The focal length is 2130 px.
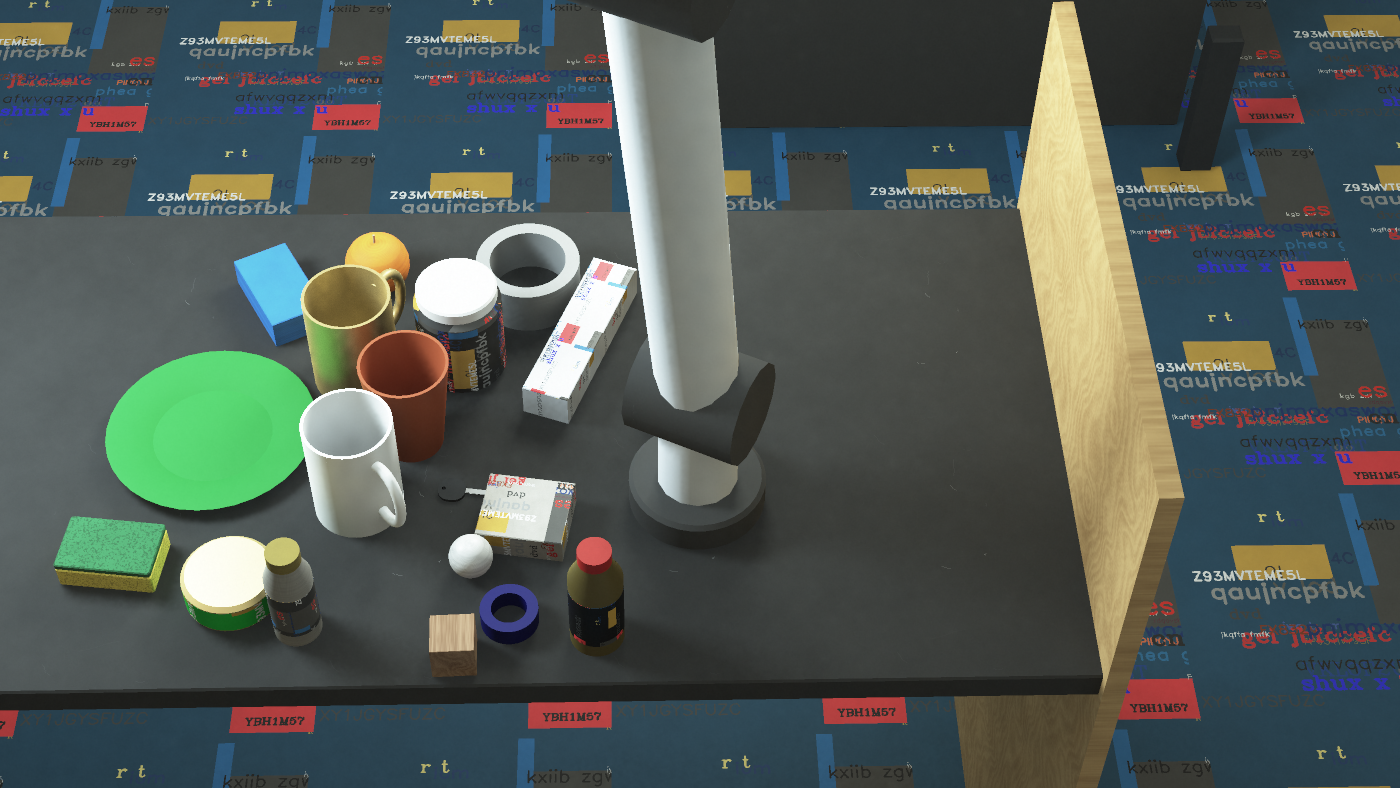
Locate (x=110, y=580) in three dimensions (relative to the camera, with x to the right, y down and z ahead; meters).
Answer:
(-0.526, 0.167, 1.898)

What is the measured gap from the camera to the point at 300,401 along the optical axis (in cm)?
204.2

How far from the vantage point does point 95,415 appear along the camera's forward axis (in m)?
2.044

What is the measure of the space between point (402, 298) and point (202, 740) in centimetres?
88.4

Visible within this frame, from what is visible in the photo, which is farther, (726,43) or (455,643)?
(726,43)

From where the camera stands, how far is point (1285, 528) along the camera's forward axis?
9.670ft

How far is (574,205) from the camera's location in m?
3.347

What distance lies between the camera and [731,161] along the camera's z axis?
341.9 cm

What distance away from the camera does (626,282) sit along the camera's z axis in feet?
6.959

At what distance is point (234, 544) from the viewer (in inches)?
74.88

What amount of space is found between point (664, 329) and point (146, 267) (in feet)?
2.294

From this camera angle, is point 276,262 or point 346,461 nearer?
point 346,461

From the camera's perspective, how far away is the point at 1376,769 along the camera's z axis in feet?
8.849

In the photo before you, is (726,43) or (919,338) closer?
(919,338)

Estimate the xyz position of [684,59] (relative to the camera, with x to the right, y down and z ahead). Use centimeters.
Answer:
(-1.1, -22.9, 145.3)

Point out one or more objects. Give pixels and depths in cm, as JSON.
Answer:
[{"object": "ball", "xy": [470, 556], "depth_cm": 189.6}, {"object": "box", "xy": [527, 516], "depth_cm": 193.7}]

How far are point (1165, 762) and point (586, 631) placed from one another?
1.129 m

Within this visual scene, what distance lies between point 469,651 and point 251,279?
1.675 feet
